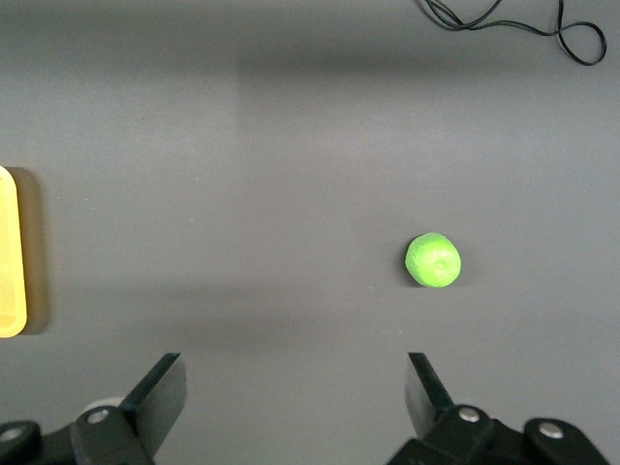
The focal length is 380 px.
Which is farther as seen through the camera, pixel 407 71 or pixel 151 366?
pixel 151 366

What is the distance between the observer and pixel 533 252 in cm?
56.1

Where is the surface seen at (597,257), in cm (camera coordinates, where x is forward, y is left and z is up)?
(56.0, -43.0, -3.5)

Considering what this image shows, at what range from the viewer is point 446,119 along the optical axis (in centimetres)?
53.9

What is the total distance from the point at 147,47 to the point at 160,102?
3.05 inches

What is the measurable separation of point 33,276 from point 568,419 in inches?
34.54

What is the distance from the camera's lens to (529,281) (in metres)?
0.567

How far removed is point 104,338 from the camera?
1.943 ft

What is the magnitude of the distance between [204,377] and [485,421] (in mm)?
572

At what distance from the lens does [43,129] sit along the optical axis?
552mm

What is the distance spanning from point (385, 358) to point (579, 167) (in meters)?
0.407

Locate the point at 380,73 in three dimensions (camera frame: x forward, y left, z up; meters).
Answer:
(0.533, -0.097, 0.230)

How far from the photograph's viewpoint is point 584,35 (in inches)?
20.51

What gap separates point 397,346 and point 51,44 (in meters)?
0.681

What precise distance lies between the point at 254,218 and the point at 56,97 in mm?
340

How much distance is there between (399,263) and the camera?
0.567m

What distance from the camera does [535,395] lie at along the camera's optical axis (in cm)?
59.0

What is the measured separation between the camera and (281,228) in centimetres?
56.4

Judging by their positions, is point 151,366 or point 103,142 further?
point 151,366

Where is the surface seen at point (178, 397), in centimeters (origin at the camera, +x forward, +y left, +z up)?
(14.5, 5.2, -6.4)
